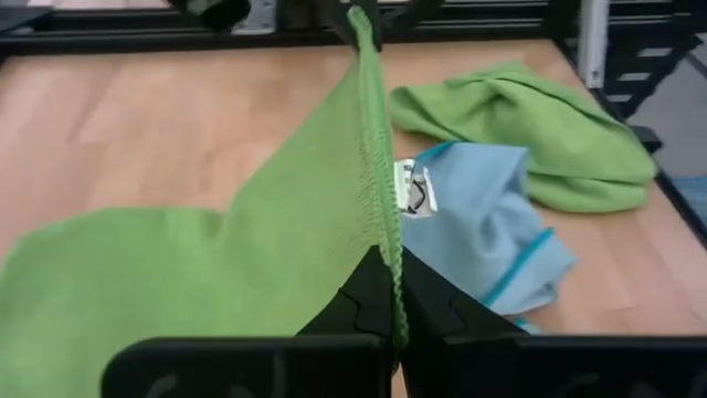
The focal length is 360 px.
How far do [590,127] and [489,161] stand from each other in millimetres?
144

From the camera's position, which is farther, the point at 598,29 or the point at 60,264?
the point at 598,29

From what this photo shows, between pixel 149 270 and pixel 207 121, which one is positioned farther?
pixel 207 121

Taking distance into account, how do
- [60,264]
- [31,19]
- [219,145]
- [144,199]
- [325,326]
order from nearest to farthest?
[325,326] < [60,264] < [144,199] < [219,145] < [31,19]

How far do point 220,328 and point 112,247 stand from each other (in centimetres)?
11.5

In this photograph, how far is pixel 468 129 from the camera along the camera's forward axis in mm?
372

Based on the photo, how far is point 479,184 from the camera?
288mm

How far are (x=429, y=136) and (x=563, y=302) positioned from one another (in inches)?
7.94

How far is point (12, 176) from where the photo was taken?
33.2cm

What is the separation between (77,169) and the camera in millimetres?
340

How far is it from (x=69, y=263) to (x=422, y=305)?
0.31 m

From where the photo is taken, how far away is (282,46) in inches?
18.18

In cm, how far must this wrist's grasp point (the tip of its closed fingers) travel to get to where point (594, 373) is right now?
7.5

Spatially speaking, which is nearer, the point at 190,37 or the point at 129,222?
the point at 129,222

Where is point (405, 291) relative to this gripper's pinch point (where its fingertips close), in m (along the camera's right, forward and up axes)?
(0.001, -0.030, -0.001)

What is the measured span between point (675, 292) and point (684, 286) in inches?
0.47

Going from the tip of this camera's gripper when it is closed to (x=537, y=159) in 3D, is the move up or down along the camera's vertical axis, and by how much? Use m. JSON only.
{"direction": "up", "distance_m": 0.061}

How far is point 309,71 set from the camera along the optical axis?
1.437ft

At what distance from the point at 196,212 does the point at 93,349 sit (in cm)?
12.0

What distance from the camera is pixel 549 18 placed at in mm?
498

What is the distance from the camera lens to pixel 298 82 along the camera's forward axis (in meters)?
0.42

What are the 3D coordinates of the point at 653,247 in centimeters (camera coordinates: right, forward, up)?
(27.1, 32.3, -4.1)

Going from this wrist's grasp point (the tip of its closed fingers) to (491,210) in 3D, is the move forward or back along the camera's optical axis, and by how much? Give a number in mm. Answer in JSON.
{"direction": "forward", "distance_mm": 159}

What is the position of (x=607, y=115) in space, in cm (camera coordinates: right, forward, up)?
(27.1, 38.2, 9.3)

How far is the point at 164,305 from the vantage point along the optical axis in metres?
0.26

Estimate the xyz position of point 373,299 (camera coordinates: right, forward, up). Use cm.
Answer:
(0.4, 7.1, -1.9)

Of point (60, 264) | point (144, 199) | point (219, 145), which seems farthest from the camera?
point (219, 145)
